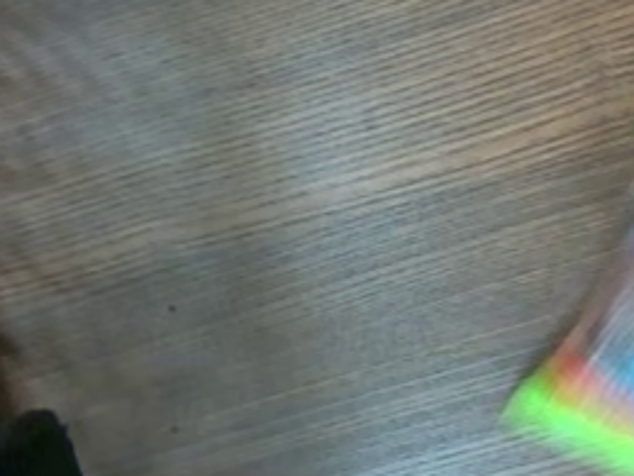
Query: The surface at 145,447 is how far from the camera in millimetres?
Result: 311 millimeters.
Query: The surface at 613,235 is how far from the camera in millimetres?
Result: 240 millimeters.
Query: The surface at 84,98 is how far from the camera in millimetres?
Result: 291 millimeters.
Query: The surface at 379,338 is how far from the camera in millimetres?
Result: 273 millimeters.
